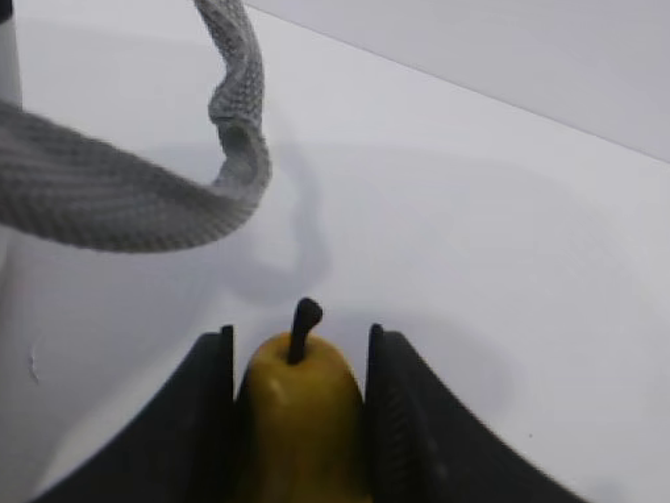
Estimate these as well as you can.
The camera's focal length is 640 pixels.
Please report the distance between the lens and the yellow pear seen at (299,447).
1. 10.6 centimetres 2. 7.5 centimetres
Answer: 1
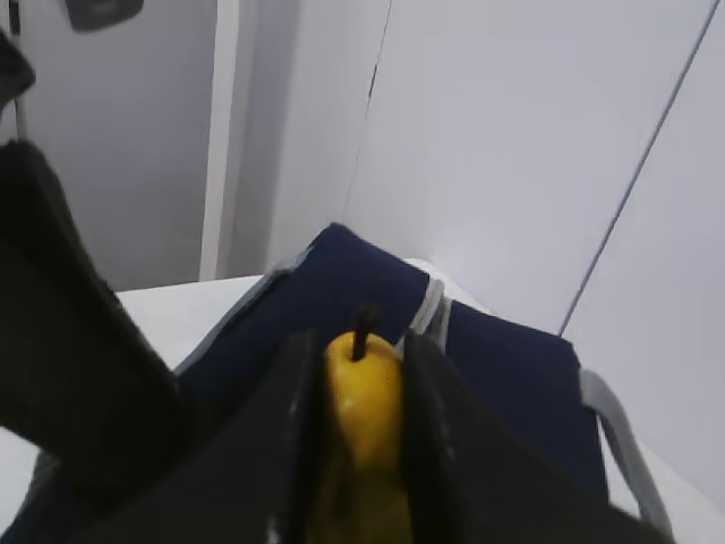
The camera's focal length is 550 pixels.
Please report the distance between the lens and the pear seen at (364,392).
1. 15.5 centimetres 2. 6.8 centimetres 3. 4.5 centimetres 4. 10.2 centimetres
Answer: 4
